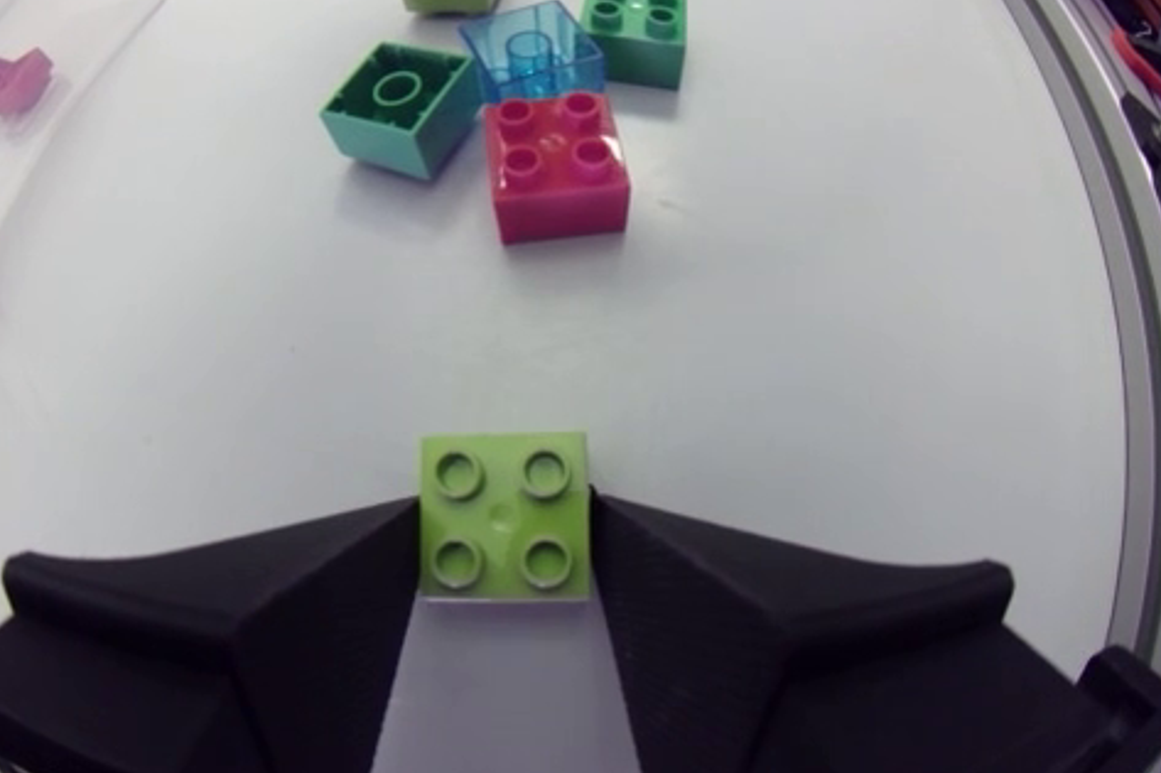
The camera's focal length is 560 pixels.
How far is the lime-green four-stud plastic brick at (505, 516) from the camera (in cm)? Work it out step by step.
Physical span ≈ 3.1 cm
Edges: (505, 435), (505, 599)
Span in the image = 599 - 435 = 164 px
Distance from the camera = focal length · physical span / span in the image = 560 · 3.1 / 164 = 10.6 cm
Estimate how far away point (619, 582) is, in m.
0.086
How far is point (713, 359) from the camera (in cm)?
12.3
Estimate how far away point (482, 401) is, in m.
0.126
